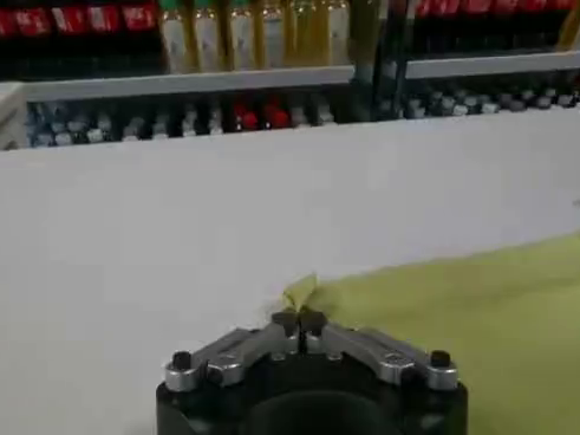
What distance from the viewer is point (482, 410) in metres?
0.182

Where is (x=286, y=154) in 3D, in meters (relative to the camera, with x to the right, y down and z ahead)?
(-0.004, -0.064, 0.398)

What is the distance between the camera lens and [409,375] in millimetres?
136

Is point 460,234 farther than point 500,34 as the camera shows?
No

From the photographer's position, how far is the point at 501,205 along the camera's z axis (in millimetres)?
324

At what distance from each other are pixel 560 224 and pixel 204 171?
0.298 meters

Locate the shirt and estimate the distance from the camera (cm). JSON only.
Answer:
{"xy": [510, 320], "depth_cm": 22.4}

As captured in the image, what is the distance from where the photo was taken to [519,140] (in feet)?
1.400

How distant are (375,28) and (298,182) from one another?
0.604 m

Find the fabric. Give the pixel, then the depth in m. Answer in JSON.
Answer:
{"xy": [300, 291], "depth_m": 0.234}

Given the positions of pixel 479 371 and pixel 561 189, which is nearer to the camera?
pixel 479 371

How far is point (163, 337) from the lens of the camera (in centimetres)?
21.4

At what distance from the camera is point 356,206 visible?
12.64 inches

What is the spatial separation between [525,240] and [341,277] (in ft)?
0.466

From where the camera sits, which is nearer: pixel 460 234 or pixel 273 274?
pixel 273 274

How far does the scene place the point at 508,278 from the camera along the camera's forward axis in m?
0.252

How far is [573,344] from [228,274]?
0.653ft

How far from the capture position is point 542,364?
0.202m

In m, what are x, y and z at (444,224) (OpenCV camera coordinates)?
(0.118, 0.005, 0.302)
